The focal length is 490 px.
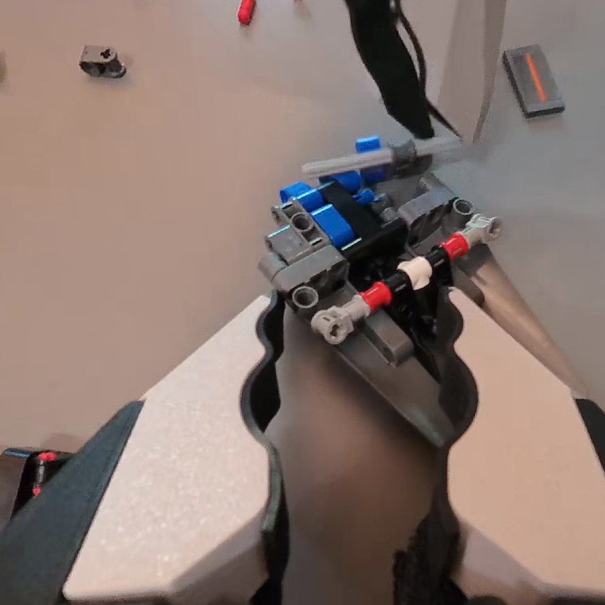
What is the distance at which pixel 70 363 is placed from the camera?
0.562ft

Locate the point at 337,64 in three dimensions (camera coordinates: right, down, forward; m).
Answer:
(0.016, -0.095, 0.209)

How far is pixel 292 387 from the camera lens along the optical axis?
16.1 cm

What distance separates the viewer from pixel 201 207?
7.46 inches

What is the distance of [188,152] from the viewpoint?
19.9 cm

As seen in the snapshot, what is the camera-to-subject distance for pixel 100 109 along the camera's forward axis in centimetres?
21.0

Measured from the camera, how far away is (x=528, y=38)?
207 millimetres

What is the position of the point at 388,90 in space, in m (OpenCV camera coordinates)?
(0.028, -0.063, 0.154)

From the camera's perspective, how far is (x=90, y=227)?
19.0cm

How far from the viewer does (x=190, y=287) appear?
0.18 m

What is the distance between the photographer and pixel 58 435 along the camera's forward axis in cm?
16.2

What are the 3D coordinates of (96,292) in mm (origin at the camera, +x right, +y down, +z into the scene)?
(-69, -2, 180)
